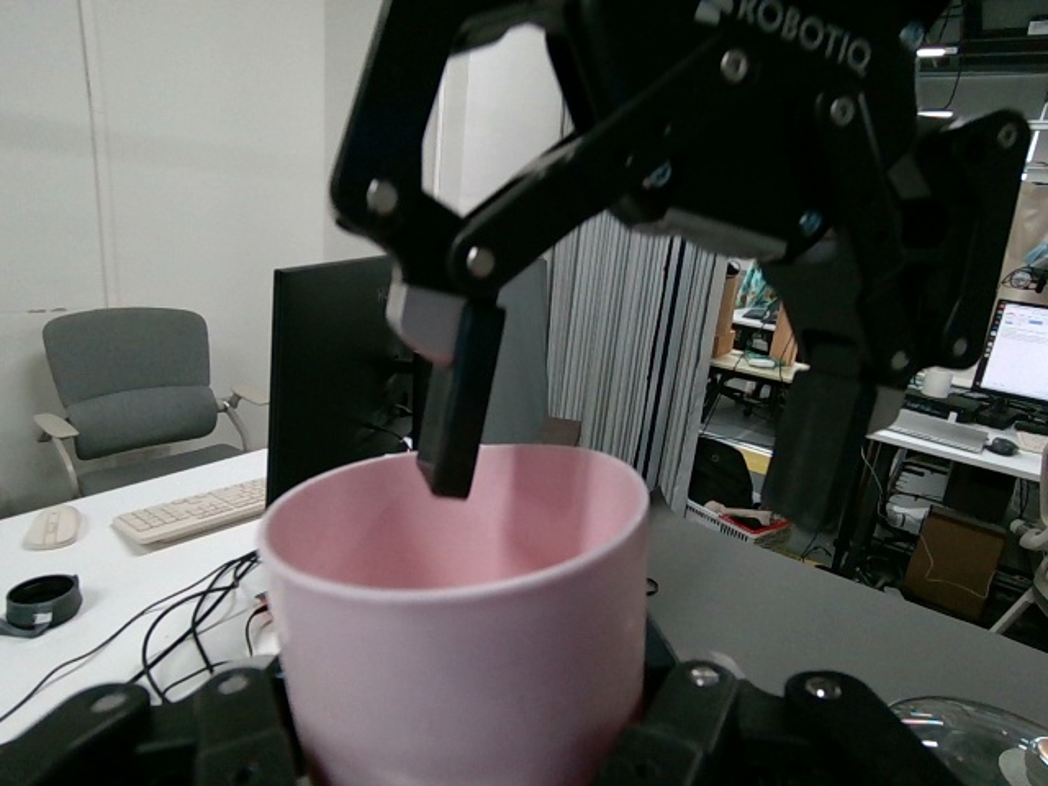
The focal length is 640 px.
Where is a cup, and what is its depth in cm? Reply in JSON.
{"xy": [460, 634], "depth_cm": 9.3}
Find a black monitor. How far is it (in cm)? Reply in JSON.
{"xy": [347, 383], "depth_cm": 84.3}
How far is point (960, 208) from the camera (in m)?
0.156
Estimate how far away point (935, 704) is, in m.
0.581
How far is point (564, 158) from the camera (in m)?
0.118
